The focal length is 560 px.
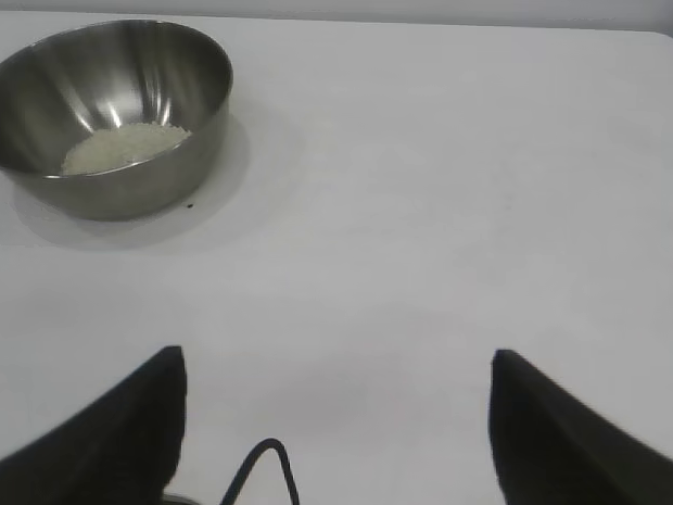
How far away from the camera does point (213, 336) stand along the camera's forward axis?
1.250ft

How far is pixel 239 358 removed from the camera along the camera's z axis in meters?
0.369

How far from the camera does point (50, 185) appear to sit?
38.3 cm

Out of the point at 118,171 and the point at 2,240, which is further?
the point at 2,240

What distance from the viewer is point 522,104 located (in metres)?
0.538

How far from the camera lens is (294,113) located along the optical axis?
0.538m

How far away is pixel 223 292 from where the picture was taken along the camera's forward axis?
0.404 m

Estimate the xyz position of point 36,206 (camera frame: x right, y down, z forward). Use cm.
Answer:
(-24.7, -3.8, 46.4)

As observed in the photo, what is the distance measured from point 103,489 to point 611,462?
0.073 meters

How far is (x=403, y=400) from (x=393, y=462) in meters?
0.038

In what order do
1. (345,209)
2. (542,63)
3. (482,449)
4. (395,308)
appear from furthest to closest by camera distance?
1. (542,63)
2. (345,209)
3. (395,308)
4. (482,449)

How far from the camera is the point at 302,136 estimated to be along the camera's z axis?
516mm

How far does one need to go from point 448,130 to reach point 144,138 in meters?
0.278

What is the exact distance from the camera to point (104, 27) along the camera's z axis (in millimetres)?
484

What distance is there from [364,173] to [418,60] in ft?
0.617

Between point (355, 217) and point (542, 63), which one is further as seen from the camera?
point (542, 63)

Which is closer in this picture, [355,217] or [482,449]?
[482,449]

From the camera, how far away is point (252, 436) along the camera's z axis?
0.337 meters

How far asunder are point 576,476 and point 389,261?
0.334 meters

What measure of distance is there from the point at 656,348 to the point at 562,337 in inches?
2.32

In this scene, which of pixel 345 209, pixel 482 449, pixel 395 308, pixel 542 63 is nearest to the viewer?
pixel 482 449

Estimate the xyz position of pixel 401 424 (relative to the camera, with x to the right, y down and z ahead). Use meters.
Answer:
(0.039, 0.103, 0.338)

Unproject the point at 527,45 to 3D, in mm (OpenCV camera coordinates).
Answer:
(207, -226, 605)
